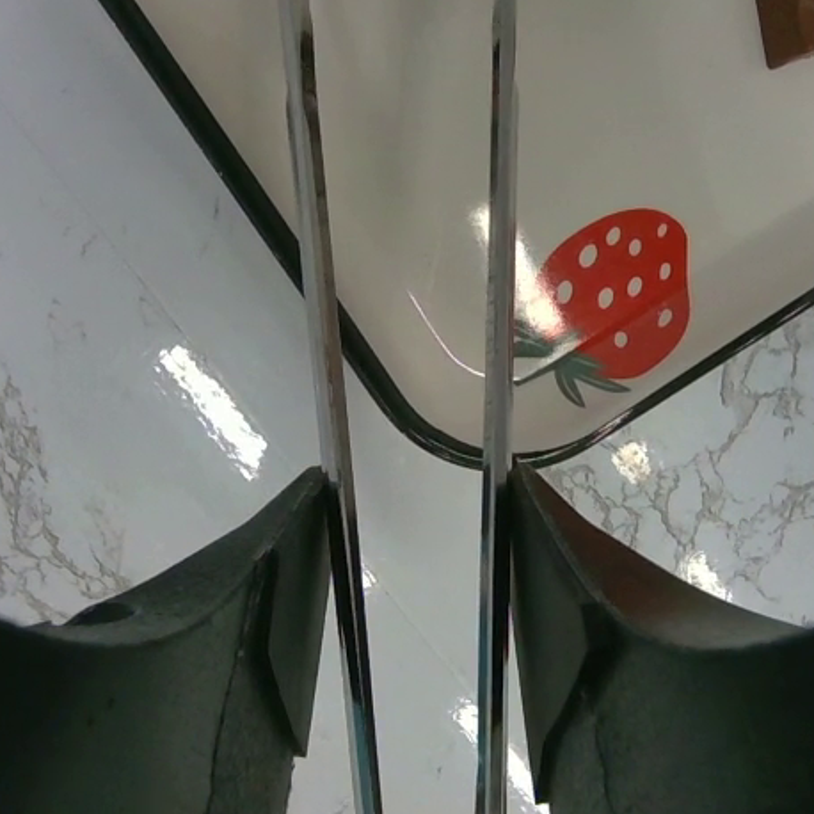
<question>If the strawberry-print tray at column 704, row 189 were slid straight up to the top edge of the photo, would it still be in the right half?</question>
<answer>yes</answer>
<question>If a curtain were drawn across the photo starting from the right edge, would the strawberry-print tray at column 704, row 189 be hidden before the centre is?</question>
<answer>yes</answer>
